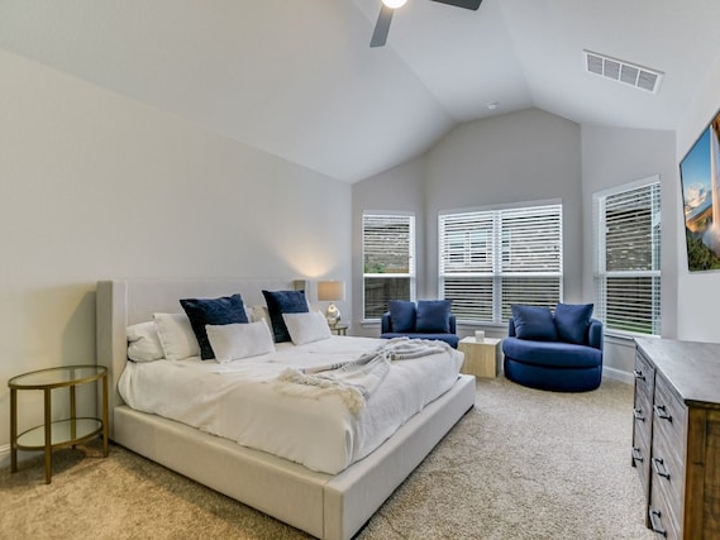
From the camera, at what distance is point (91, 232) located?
3085 millimetres

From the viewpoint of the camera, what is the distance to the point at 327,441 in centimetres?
187

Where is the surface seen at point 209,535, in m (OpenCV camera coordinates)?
(-0.74, 1.32, 1.91)

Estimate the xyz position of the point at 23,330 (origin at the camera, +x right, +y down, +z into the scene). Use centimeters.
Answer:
(-234, 42, 272)

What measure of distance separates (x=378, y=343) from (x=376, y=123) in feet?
9.48

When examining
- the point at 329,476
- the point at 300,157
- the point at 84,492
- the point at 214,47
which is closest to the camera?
the point at 329,476

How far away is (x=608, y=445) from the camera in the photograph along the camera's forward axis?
284 centimetres

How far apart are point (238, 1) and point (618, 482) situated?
422 centimetres

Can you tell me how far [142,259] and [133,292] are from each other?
0.36 m

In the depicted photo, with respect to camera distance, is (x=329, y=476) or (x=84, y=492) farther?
(x=84, y=492)

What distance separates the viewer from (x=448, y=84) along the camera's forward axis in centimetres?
475

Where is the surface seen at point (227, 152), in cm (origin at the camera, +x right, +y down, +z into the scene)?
(-141, -126, 412)

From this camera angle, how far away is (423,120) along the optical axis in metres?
5.43

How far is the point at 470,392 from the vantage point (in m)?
3.49

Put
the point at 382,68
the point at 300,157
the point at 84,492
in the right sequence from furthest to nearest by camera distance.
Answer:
the point at 300,157 > the point at 382,68 > the point at 84,492

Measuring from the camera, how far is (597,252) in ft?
16.2

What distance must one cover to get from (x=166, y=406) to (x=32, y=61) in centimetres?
258

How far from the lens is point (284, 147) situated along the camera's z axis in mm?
4611

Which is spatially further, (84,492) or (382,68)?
(382,68)

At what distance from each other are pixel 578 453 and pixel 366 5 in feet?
13.2

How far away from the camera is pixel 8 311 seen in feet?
8.70

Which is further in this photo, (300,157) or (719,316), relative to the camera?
(300,157)

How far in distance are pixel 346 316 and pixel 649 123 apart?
175 inches
